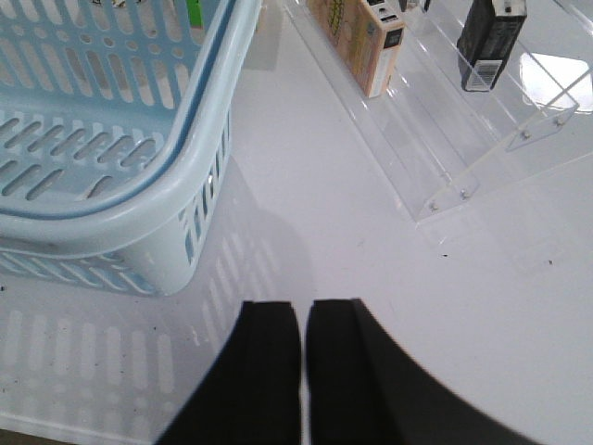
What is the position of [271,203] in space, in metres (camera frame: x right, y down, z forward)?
(-0.019, -0.007, 0.406)

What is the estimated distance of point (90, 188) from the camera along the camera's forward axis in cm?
39.9

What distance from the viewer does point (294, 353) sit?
0.300 ft

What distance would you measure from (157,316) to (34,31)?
0.248 metres

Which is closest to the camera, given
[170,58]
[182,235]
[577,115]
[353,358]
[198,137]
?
[353,358]

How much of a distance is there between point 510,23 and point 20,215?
1.036 feet

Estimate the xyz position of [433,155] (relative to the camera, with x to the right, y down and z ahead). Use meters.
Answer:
(0.134, -0.054, 0.438)

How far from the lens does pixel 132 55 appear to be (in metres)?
0.373

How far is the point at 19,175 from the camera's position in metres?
0.404

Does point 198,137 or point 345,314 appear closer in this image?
point 345,314

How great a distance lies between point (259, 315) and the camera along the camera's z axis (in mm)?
105

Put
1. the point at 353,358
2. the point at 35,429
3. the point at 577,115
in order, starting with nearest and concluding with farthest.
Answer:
the point at 353,358 < the point at 35,429 < the point at 577,115

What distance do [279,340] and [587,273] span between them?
381 millimetres

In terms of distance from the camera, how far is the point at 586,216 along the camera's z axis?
410 mm

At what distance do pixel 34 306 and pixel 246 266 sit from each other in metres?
0.165

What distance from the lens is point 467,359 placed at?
0.346m

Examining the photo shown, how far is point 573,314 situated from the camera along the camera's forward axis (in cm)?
36.5

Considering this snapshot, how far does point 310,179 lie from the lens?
420 mm

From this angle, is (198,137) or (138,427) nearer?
(198,137)

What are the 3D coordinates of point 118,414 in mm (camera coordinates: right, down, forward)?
(-123, 142, 322)

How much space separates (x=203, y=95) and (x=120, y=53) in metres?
0.195

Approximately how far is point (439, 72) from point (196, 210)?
1.042ft

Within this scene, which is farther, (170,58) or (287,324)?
(170,58)
